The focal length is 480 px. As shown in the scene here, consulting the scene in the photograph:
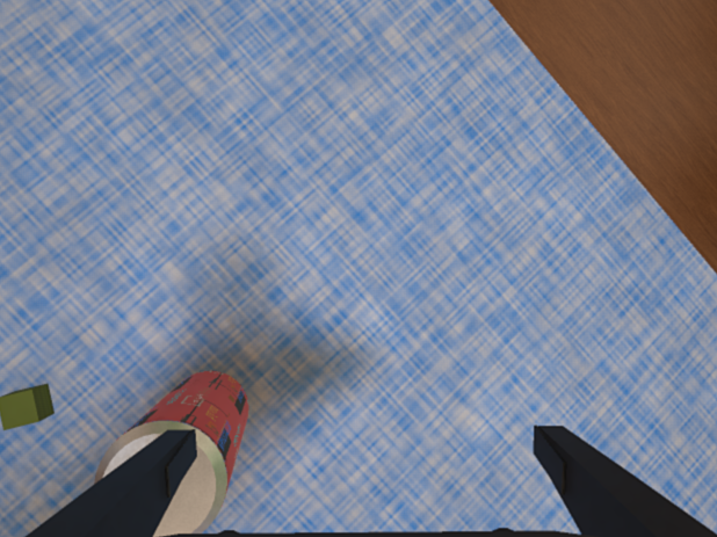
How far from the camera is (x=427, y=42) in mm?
362

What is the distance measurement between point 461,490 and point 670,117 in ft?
4.89

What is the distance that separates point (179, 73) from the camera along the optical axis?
1.092 ft

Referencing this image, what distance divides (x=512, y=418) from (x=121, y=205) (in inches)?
12.57

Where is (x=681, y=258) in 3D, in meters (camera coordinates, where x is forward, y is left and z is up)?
(0.387, -0.261, 0.008)

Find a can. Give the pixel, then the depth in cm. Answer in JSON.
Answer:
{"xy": [216, 442], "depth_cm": 20.4}

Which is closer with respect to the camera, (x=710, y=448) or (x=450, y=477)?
(x=450, y=477)

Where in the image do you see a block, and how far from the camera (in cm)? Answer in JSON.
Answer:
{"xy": [26, 406], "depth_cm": 29.0}

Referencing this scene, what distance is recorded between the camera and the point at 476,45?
368 mm

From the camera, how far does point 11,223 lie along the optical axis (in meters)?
0.31

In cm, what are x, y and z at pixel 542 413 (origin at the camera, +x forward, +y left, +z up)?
(36.3, -14.0, -11.0)

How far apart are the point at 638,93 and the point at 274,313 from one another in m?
1.49

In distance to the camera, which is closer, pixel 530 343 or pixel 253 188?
pixel 253 188

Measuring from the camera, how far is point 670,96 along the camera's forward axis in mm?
1421

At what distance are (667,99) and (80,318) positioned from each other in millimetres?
1647

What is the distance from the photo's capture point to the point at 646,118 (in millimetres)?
1406

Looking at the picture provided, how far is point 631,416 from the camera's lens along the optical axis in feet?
1.23

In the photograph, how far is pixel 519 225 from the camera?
1.204ft

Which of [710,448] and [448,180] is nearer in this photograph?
[448,180]
